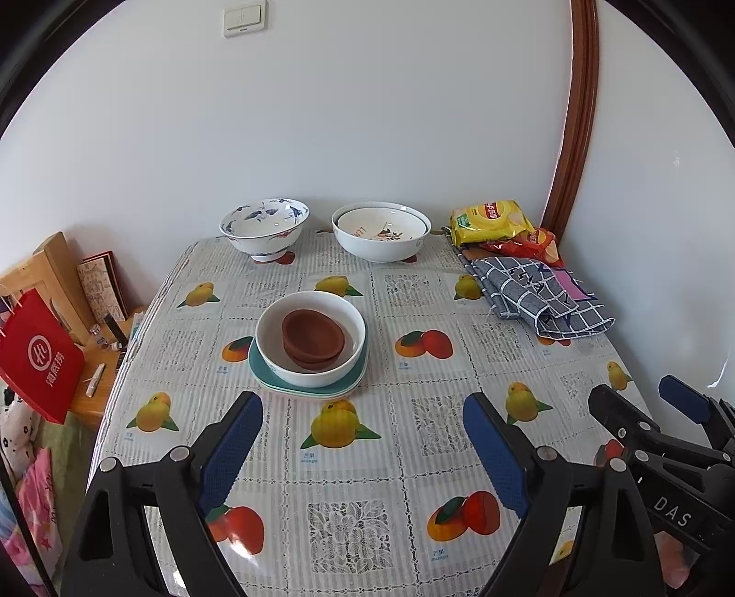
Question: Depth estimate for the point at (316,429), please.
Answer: 29.9 centimeters

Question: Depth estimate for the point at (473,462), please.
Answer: 27.1 centimeters

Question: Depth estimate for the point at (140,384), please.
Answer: 31.0 centimeters

